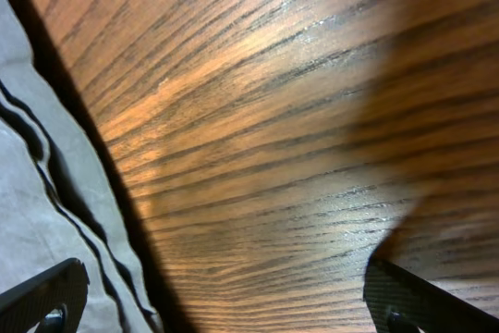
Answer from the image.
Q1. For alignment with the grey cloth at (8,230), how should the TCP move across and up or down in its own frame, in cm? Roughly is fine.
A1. 13 centimetres left; 4 centimetres down

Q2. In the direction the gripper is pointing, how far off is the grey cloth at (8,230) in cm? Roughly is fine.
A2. roughly 7 centimetres

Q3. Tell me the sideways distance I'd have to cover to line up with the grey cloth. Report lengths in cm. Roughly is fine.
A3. 13 centimetres left

